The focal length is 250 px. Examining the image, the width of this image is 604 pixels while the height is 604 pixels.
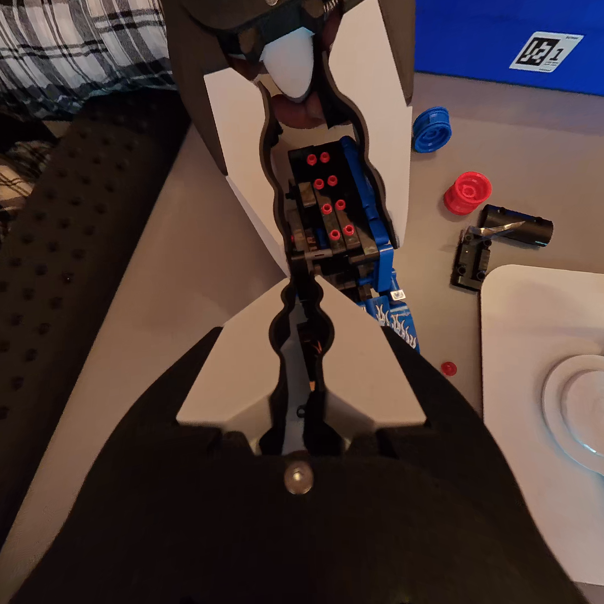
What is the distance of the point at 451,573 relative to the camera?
0.039 metres

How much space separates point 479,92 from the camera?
0.264 meters

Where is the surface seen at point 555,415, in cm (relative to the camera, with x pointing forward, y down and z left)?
(19.2, 8.6, -19.2)

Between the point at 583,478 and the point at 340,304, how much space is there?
9.65 inches

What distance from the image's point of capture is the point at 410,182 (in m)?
0.244

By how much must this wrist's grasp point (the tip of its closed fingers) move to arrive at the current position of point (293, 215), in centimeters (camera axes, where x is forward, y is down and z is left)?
(0.5, -3.9, 0.6)

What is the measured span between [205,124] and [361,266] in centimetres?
10.7

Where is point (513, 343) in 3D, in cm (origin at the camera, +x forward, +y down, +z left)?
(20.9, 3.4, -17.4)

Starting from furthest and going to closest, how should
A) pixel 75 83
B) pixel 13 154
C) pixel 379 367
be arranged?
pixel 13 154 > pixel 75 83 > pixel 379 367

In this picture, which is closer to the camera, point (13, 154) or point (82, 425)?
point (82, 425)

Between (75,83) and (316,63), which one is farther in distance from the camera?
(75,83)

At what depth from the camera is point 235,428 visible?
0.063m

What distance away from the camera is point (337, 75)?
10.9cm

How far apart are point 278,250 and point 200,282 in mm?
116

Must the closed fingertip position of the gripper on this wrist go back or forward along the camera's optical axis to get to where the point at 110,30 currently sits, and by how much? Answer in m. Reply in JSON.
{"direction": "forward", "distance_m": 0.038}

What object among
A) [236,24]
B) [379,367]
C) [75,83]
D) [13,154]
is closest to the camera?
[379,367]

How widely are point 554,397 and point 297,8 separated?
0.291m

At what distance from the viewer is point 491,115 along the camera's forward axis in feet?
0.847

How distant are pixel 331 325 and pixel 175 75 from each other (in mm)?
131

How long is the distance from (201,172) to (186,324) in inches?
5.91

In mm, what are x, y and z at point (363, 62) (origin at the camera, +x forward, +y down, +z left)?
(106, -100, -26)

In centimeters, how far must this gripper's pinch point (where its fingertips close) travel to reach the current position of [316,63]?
11.3

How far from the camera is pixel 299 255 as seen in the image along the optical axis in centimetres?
14.3

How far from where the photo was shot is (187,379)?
0.073 meters

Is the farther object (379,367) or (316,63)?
(316,63)

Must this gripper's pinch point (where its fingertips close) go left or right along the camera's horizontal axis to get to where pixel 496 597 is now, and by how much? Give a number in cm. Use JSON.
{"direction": "right", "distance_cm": 2.8}

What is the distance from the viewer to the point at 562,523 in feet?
0.597
